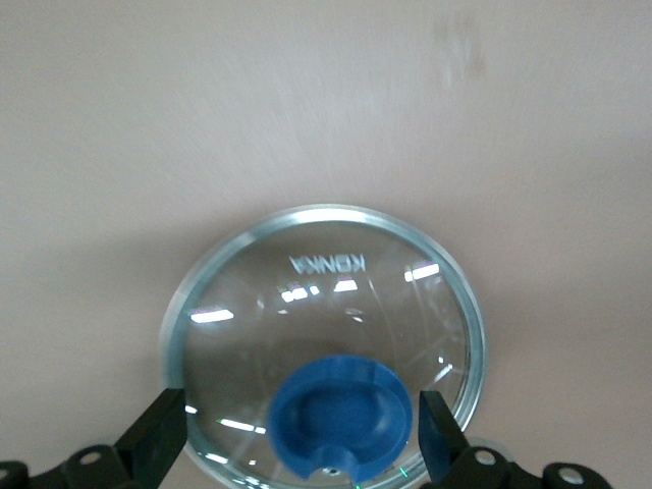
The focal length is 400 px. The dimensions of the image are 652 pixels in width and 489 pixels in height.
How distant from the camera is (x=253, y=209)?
198mm

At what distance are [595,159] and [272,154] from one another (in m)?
0.171

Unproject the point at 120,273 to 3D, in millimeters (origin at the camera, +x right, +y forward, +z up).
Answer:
(-105, 198, -12)

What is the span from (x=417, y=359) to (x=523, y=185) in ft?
0.359

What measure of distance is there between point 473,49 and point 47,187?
219mm

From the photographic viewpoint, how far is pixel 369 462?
0.174m

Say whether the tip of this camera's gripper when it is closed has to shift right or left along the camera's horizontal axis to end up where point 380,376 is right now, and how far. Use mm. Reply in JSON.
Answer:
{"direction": "right", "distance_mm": 34}

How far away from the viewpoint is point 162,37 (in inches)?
7.15

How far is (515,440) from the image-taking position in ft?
0.772

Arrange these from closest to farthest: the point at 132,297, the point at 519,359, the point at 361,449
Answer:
1. the point at 361,449
2. the point at 132,297
3. the point at 519,359

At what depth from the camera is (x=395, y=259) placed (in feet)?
0.681

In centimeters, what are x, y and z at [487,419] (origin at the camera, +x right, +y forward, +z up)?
(9.3, 23.1, -10.0)

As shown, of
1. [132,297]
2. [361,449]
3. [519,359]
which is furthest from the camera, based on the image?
[519,359]

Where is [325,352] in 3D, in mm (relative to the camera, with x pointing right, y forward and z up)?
(-2, 214, -56)

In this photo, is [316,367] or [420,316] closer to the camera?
[316,367]

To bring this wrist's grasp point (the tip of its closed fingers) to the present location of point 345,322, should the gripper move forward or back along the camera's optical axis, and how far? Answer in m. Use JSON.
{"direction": "forward", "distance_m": 0.047}

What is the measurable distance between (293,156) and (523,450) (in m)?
0.219

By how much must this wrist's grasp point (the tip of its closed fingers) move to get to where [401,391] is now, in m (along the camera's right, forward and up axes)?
(0.043, 0.014, -0.002)

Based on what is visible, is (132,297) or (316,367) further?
(132,297)

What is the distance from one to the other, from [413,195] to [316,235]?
0.178 feet

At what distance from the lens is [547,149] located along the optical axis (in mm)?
206

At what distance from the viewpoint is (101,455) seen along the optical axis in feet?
0.344

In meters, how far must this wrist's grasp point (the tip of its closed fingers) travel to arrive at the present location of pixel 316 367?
0.017

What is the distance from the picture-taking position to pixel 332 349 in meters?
0.214

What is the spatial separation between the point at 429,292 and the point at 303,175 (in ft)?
0.300

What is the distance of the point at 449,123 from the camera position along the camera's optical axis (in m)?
0.199
